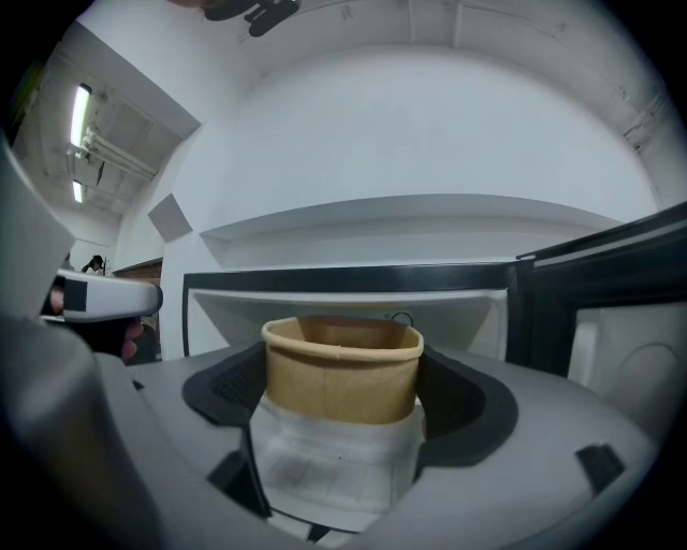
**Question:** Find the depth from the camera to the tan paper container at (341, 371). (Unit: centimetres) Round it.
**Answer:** The depth is 6 cm.

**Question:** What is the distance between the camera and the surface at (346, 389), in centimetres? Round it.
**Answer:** It's 6 cm away.

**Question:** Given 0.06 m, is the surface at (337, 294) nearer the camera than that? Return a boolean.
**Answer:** False

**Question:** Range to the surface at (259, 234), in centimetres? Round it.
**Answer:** Estimated at 69 cm.

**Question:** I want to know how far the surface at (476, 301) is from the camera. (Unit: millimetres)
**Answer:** Its depth is about 120 mm.

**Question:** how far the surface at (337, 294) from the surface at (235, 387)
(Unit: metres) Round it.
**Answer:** ~0.10 m

